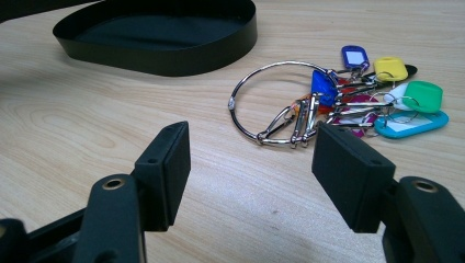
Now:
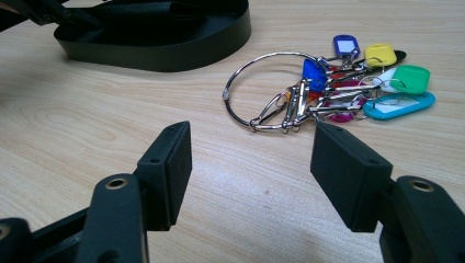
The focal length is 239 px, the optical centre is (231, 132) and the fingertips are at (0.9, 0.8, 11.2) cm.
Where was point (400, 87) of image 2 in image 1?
[413, 105]
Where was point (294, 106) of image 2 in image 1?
[303, 121]
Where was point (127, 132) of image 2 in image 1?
[128, 139]
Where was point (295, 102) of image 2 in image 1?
[304, 116]
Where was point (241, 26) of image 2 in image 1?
[249, 32]
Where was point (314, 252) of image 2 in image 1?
out of view
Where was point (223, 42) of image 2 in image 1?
[229, 47]
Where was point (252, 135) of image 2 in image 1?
[259, 149]
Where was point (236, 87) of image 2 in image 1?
[241, 96]
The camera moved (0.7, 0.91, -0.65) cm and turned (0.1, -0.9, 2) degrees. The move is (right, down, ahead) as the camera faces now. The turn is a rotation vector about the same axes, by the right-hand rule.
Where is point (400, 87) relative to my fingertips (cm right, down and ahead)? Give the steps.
Same point in image 1: (413, 105)
Lens distortion: small
Without the rotation = (413, 105) rotated by (-0.1, 0.9, -2) degrees = (418, 99)
Shift in x = 418 - 400 = 18 px
Pixels from centre = 418 - 231 = 187 px
Depth = (focal length * move right - pixels from centre * move ahead) / shift = (239 * 0.7 - 187 * (-0.65)) / 18 = (167.3 - (-121.55)) / 18 = 288.85 / 18 = 16.0 cm
Right of the camera = (x - centre x) * depth / focal length = (400 - 231) * 16.0 / 239 = 11.3 cm
Down from the camera = (y - centre y) * depth / focal length = (87 - 132) * 16.0 / 239 = -3.0 cm
Offset = (right, down, depth) - fingertips = (11.3, -3.0, 16.0) - (0.9, 0.8, 11.2) = (10.4, -3.8, 4.8) cm
If I closed now, would that point be between the fingertips? no
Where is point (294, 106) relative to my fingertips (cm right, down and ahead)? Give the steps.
Same point in image 1: (303, 121)
Lens distortion: small
Without the rotation = (303, 121) rotated by (-0.1, 0.9, -2) degrees = (307, 119)
Shift in x = 307 - 294 = 13 px
Pixels from centre = 307 - 231 = 76 px
Depth = (focal length * move right - pixels from centre * move ahead) / shift = (239 * 0.7 - 76 * (-0.65)) / 13 = (167.3 - (-49.4)) / 13 = 216.7 / 13 = 16.7 cm
Right of the camera = (x - centre x) * depth / focal length = (294 - 231) * 16.7 / 239 = 4.4 cm
Down from the camera = (y - centre y) * depth / focal length = (106 - 132) * 16.7 / 239 = -1.8 cm
Offset = (right, down, depth) - fingertips = (4.4, -1.8, 16.7) - (0.9, 0.8, 11.2) = (3.5, -2.6, 5.5) cm
If I closed now, would that point be between the fingertips? no
